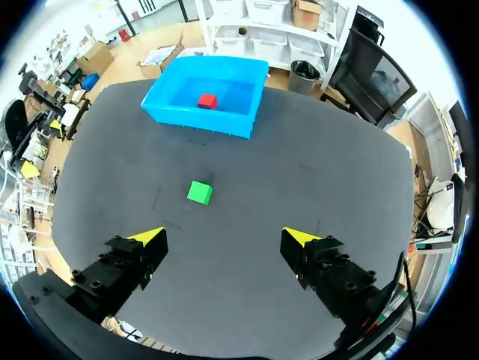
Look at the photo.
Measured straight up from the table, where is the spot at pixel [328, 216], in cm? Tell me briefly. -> Its height is 0 cm.
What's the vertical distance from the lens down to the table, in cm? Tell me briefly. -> It's 26 cm up.
